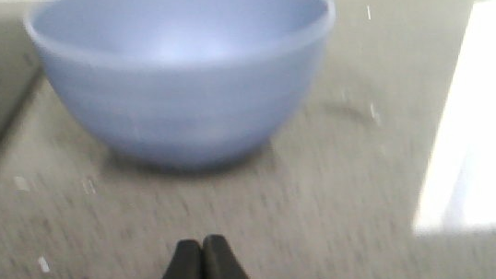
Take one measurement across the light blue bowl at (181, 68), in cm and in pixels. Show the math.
Physical size ≈ 12.0 cm
Edges: (45, 71), (315, 71)
Size in pixels = 315 - 45 = 270 px
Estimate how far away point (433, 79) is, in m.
0.33
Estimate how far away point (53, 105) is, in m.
0.31
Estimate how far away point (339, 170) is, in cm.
23.7
